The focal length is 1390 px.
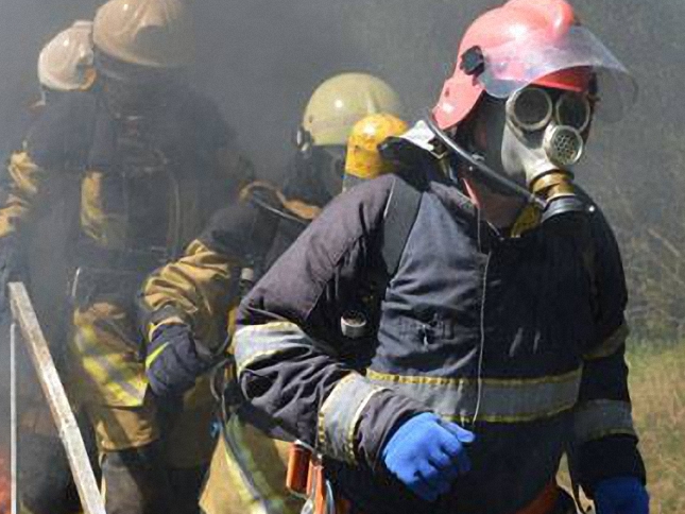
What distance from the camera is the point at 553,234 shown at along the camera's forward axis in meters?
2.37

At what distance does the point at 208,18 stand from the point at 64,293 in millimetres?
5272

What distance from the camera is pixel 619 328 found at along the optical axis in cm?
254

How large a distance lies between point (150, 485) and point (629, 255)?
25.5ft

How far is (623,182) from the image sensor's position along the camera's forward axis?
36.7 ft

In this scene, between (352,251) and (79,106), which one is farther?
(79,106)

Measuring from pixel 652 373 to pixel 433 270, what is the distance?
24.3ft

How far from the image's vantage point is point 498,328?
2.28 m

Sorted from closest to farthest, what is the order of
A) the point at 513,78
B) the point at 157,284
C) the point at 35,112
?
1. the point at 513,78
2. the point at 157,284
3. the point at 35,112

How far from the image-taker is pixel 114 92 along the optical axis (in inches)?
172

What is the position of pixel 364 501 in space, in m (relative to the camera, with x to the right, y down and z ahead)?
(0.04, 0.41, 2.34)

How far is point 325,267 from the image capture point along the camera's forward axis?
229cm

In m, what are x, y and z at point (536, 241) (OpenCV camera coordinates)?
(0.33, -0.03, 2.33)

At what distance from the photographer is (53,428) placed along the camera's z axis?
478 cm

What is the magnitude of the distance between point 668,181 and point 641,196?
0.83 ft

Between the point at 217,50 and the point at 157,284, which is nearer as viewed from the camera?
the point at 157,284

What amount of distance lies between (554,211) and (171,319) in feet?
6.01

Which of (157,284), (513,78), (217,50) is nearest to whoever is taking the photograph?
(513,78)

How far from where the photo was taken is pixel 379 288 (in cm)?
234

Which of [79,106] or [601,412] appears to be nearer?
[601,412]

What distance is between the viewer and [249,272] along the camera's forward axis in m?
3.90

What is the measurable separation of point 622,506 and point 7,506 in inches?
125

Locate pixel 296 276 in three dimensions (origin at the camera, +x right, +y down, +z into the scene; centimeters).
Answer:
(-7, 3, 230)
